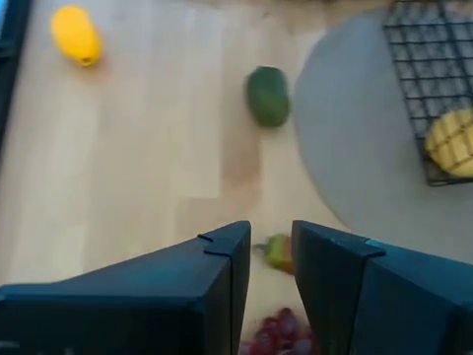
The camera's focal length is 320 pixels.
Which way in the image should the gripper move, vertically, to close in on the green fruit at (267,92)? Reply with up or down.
Up.
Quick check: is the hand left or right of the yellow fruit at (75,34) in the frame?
Right.
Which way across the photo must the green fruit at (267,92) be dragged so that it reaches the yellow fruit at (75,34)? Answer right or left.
Left.
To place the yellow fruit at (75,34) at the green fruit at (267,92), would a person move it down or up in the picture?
Down.
